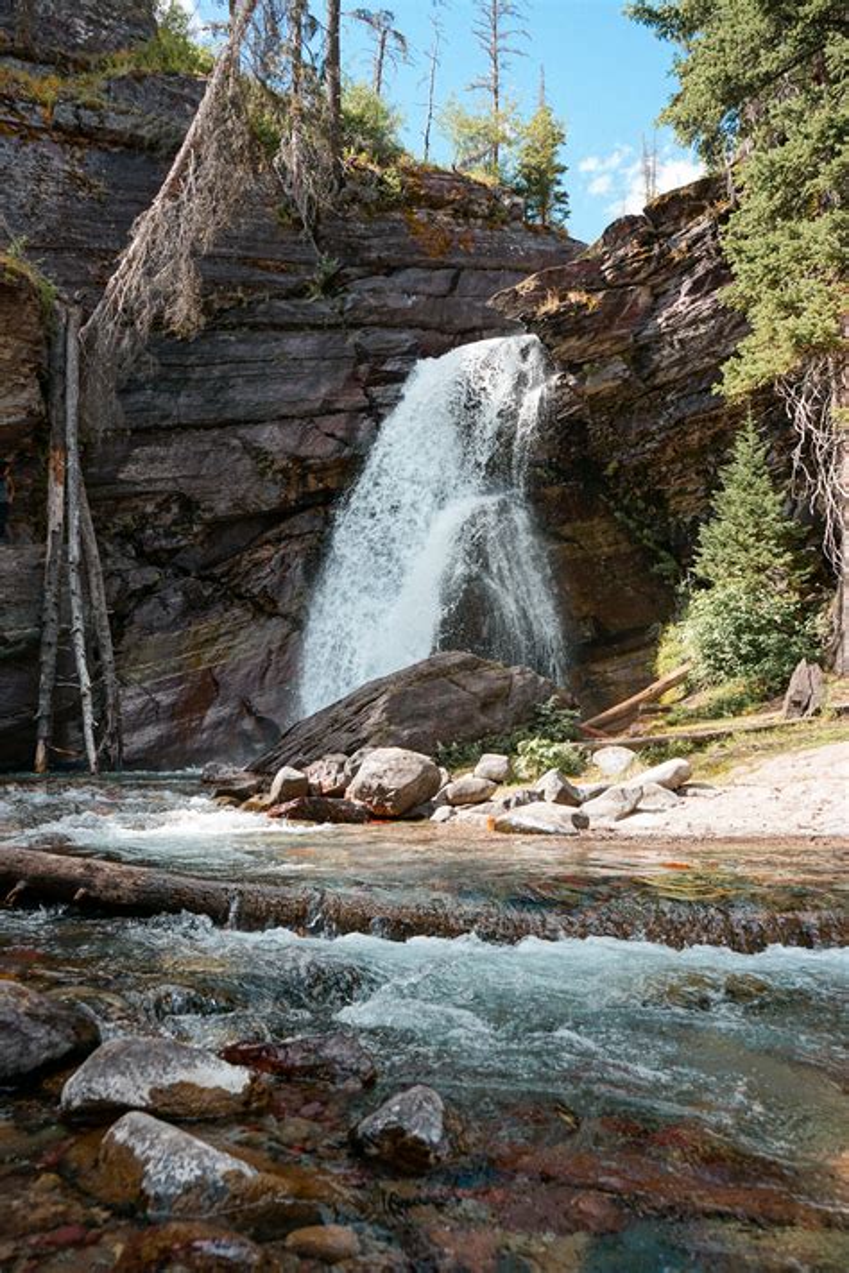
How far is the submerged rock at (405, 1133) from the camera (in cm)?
270.7
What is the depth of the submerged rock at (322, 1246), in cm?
221.9
